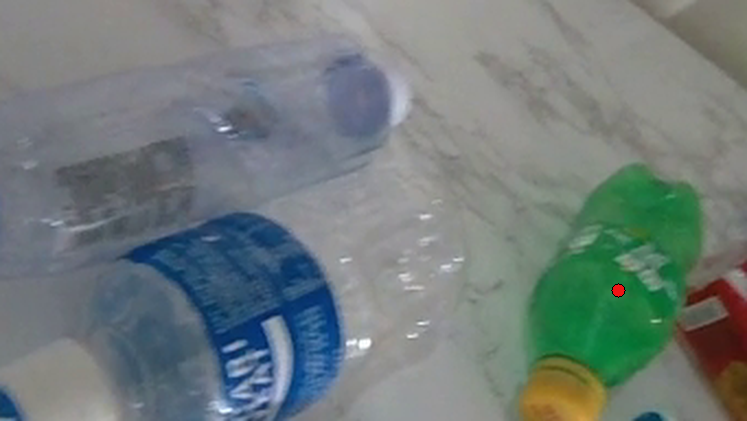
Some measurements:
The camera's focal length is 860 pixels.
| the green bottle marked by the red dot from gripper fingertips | 29.0 centimetres |
